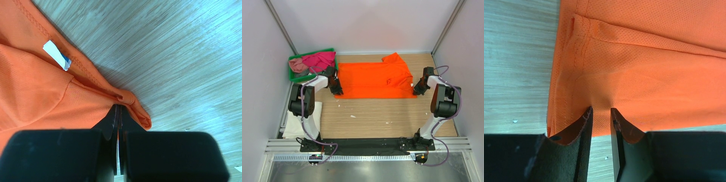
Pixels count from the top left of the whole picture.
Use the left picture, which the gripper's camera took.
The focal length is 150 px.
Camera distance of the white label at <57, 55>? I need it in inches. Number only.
4.7
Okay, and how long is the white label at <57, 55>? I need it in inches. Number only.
1.0
